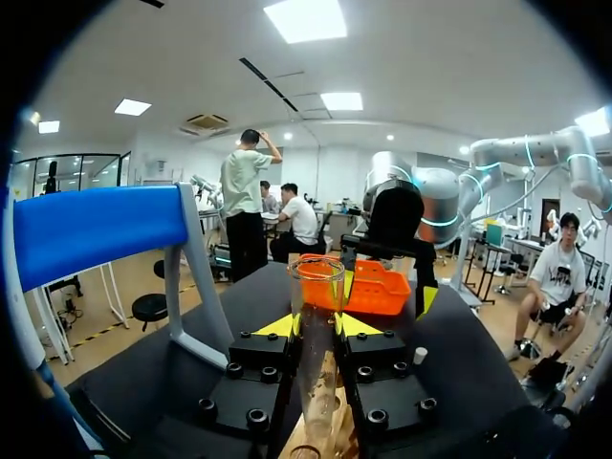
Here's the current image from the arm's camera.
[request] hey which is further back, pixel (409, 299) or pixel (360, 104)
[reply] That would be pixel (360, 104).
[request] What is the Euclidean distance between pixel (409, 299) and pixel (169, 379)? A rough figure will do.
[reply] 585 mm
[request] Does pixel (187, 341) fall at a range of less than 500 mm from the camera? Yes or no?
[reply] yes
[request] Give me the depth of pixel (258, 374). A rough figure will do.
[reply] Somewhere near 66 mm.
[request] how far apart pixel (360, 104) and pixel (258, 374)
A rough figure will do.
[reply] I'd say 3457 mm.
[request] Let me know the depth of pixel (169, 379). A rough figure will do.
[reply] The camera is 187 mm from pixel (169, 379).
